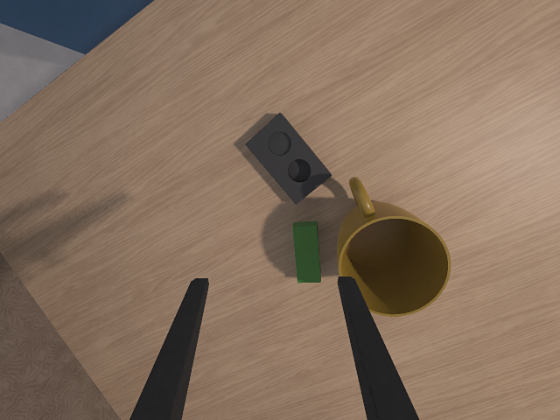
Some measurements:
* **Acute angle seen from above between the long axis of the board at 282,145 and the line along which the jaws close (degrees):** 49
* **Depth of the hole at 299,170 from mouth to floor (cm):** 1.5
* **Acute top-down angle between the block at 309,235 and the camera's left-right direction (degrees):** 85
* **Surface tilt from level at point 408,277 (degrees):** 86
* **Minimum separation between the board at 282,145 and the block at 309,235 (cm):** 2.3
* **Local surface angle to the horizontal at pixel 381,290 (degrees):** 87
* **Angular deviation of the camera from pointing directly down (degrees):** 15
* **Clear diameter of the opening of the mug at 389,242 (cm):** 8.1
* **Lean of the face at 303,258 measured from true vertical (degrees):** 90
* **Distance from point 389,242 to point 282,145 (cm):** 15.1
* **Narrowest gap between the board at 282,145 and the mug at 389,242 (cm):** 2.0
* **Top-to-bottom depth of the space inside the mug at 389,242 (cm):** 8.2
